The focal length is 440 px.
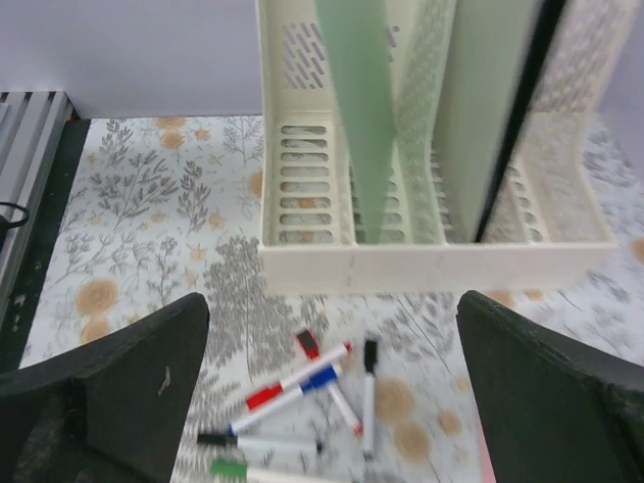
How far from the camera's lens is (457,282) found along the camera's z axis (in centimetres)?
44.2

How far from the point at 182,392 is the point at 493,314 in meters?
0.089

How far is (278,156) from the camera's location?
54.6 centimetres

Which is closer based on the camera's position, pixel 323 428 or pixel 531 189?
pixel 323 428

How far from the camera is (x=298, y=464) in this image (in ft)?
1.203

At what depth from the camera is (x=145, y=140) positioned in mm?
562

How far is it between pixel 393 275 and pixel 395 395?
111mm

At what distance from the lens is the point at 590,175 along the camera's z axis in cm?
56.2

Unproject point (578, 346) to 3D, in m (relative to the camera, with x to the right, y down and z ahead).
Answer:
(0.055, 0.023, 0.092)

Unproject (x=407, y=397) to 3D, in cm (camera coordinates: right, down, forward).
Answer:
(7.9, 14.3, 40.0)

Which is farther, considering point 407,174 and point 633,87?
point 633,87

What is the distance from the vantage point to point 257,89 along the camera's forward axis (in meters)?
0.617

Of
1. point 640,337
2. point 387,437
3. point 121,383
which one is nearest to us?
point 121,383

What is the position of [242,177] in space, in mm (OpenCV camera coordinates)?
(-96, -77, 535)

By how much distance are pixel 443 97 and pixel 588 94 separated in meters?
0.145

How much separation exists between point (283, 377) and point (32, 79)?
515mm

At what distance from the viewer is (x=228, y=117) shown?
0.590 meters

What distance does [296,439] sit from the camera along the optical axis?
0.373m

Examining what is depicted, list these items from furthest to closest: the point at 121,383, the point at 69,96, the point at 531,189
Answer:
the point at 69,96 > the point at 531,189 > the point at 121,383

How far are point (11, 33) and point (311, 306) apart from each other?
0.484 meters

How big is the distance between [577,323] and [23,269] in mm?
578

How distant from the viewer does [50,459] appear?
0.226 ft

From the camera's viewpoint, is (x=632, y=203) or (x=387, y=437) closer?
(x=387, y=437)
